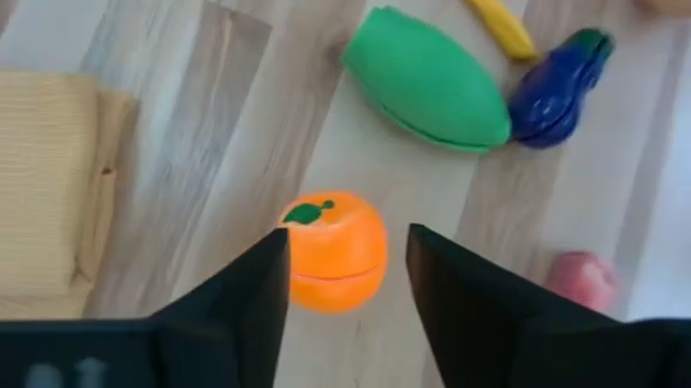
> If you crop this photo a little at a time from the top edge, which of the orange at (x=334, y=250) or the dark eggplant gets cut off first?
the dark eggplant
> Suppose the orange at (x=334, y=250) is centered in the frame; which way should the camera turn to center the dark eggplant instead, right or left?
right
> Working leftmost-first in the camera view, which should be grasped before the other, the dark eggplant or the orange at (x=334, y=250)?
the orange
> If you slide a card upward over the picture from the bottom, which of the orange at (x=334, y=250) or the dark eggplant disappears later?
the dark eggplant
